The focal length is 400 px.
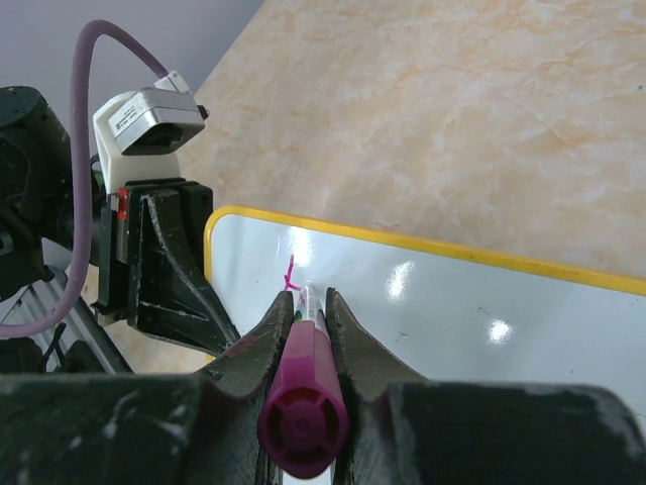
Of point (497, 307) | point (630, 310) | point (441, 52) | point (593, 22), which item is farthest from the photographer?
point (441, 52)

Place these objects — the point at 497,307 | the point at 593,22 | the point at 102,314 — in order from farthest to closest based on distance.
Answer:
the point at 593,22 > the point at 102,314 > the point at 497,307

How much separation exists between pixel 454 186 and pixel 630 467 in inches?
14.88

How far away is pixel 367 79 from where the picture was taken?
0.503 metres

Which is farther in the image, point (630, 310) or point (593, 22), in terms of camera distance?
point (593, 22)

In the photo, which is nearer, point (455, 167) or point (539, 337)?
point (539, 337)

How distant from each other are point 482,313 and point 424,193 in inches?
9.64

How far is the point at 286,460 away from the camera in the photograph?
69 millimetres

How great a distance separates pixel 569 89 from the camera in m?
0.374

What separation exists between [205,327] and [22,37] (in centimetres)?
54.8

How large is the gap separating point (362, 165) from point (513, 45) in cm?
20.4

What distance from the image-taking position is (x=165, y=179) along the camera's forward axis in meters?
0.273

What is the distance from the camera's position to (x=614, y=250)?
12.02 inches

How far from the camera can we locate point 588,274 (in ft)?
0.483

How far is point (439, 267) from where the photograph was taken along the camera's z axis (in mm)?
180

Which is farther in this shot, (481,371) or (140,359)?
(140,359)

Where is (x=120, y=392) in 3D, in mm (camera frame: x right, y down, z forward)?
(-19, 13, 36)

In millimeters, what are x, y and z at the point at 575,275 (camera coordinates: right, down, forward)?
(97, 11, 150)

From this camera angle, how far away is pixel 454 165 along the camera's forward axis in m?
0.398

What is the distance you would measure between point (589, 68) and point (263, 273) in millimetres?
371

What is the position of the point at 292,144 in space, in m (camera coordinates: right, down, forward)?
(-0.040, -0.132, 0.518)

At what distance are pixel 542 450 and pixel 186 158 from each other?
2.112 feet

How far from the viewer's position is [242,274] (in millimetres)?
248
